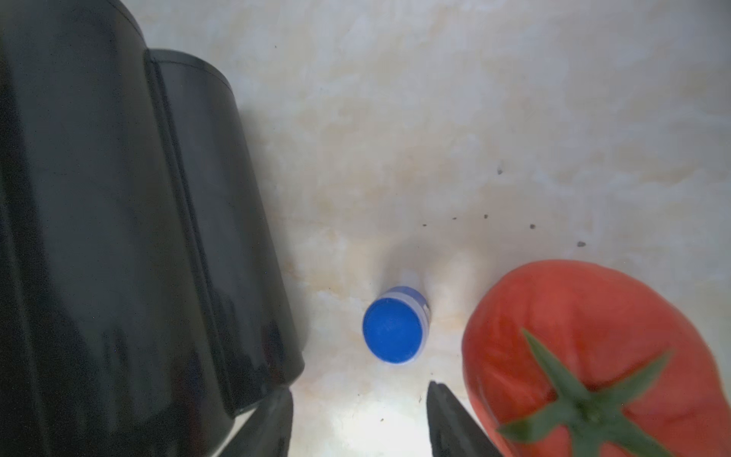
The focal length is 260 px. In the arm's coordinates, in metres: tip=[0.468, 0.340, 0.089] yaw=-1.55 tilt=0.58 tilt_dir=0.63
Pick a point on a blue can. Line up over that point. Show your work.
Blue can: pixel (394, 325)
Where the gripper would land: (390, 346)
Gap right in the picture: about 0.002 m
Gap up in the picture: about 0.010 m
Picture right, in the arm's axes = (cos(yaw), sin(yaw)) = (cos(-1.55), sin(-1.55)) = (0.021, -1.000)
Picture up, in the arm's axes = (-sin(yaw), cos(yaw)) = (1.000, 0.021)
Move = gap right * picture right + gap up * picture up = 0.002 * (0.021, -1.000) + 0.010 * (1.000, 0.021) = (0.010, -0.002) m
Target = tip + move = (0.468, 0.340) + (0.010, -0.002) = (0.478, 0.338) m
Distance to move = sqrt(0.010^2 + (-0.002)^2) = 0.010 m
Lined up to begin with (within 0.02 m)? 0.010 < 0.02, so yes
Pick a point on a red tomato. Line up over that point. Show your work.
Red tomato: pixel (573, 336)
Where the gripper would land: (390, 346)
Gap right in the picture: about 0.070 m
Gap up in the picture: about 0.021 m
Picture right, in the arm's axes = (cos(yaw), sin(yaw)) = (cos(-1.55), sin(-1.55)) = (0.021, -1.000)
Picture up, in the arm's axes = (-sin(yaw), cos(yaw)) = (1.000, 0.021)
Move = gap right * picture right + gap up * picture up = 0.070 * (0.021, -1.000) + 0.021 * (1.000, 0.021) = (0.022, -0.070) m
Target = tip + move = (0.468, 0.340) + (0.022, -0.070) = (0.490, 0.270) m
Distance to move = sqrt(0.022^2 + (-0.070)^2) = 0.073 m
Lined up to begin with (within 0.02 m)? 0.073 >= 0.02, so no
